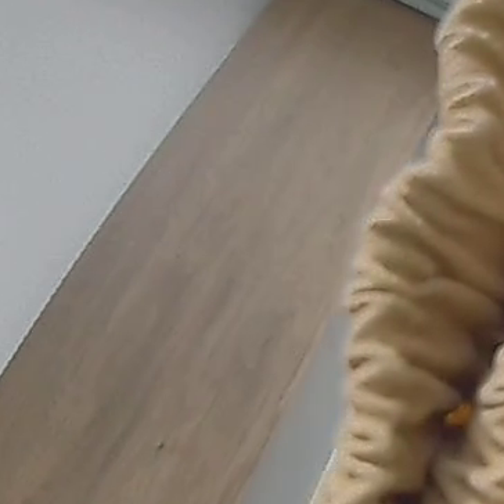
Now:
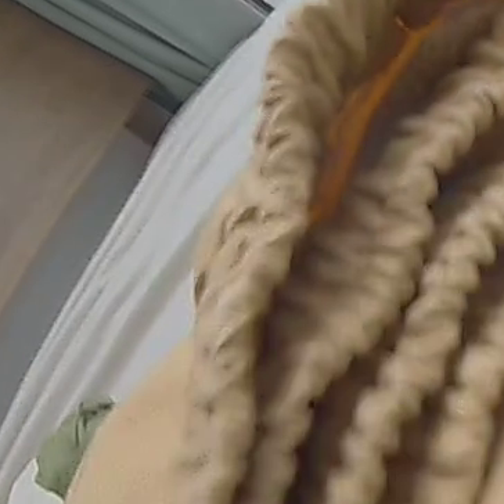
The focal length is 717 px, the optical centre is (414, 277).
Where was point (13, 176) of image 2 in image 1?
[367, 126]
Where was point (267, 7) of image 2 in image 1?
out of view
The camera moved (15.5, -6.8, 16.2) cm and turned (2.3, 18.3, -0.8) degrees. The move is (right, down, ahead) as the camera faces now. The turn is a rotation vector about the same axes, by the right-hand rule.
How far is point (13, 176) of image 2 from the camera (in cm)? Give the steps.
Same point in image 1: (367, 126)
Lens distortion: too large to triangulate
Estimated depth ≈ 105.1 cm
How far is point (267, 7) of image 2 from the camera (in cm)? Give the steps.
Same point in image 1: out of view, so can't triangulate
Estimated depth ≈ 119.2 cm
